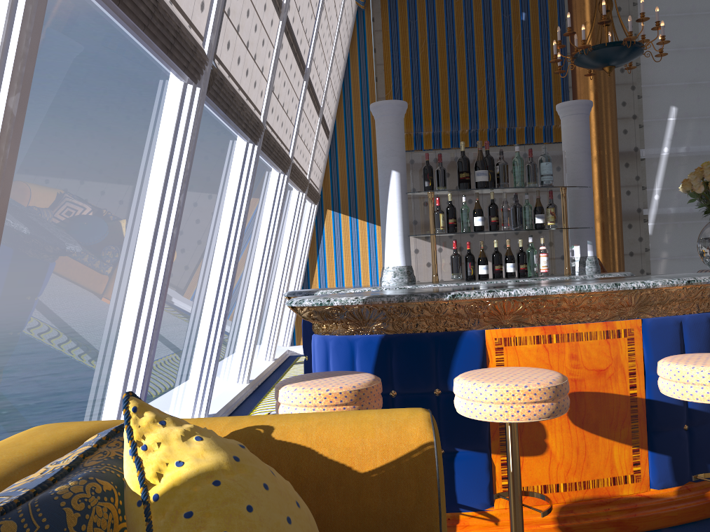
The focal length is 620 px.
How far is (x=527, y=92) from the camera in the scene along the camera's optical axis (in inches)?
354

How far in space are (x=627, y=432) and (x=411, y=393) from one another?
0.95m

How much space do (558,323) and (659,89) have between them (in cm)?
779

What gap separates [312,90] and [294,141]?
97 cm

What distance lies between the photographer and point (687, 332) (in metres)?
2.69

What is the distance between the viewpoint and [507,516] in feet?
8.33

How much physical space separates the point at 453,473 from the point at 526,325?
0.68m

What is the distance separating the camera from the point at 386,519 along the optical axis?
4.17ft

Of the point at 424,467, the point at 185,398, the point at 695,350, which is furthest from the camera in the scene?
the point at 185,398

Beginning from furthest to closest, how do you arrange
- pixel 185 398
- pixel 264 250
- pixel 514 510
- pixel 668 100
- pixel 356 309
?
1. pixel 668 100
2. pixel 185 398
3. pixel 264 250
4. pixel 356 309
5. pixel 514 510

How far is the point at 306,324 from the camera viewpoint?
3781 mm

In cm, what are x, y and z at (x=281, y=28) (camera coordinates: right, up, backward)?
(-56, 180, -472)

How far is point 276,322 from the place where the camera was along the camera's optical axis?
772cm

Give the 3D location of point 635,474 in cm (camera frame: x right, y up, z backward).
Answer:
(120, -89, -262)

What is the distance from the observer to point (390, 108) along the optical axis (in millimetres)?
3791

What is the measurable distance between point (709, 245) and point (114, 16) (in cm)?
277

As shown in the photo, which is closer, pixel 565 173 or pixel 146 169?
pixel 565 173

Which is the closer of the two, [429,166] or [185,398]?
[429,166]

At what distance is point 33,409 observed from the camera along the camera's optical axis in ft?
67.2

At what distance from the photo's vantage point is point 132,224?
2241 centimetres

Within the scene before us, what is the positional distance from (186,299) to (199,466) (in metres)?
23.3

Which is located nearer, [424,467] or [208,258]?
[424,467]

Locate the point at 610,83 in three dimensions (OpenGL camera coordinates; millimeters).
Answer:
(3043, 2172, -7354)
